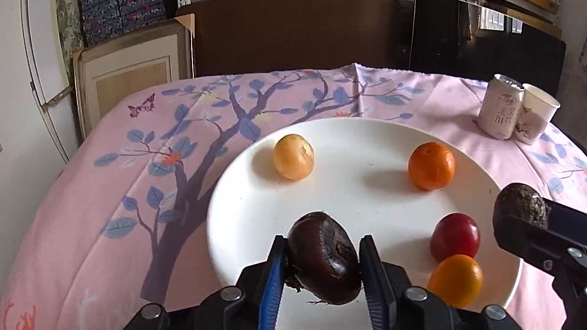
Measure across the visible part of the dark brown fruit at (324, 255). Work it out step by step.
Actual size ≈ 3.7 cm
Edge pixels: (322, 301), (326, 214)
Size in the image = √((326 - 322)² + (301 - 214)²) = 87 px
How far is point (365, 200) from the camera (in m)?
0.242
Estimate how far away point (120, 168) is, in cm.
26.5
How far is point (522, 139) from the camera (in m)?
0.346
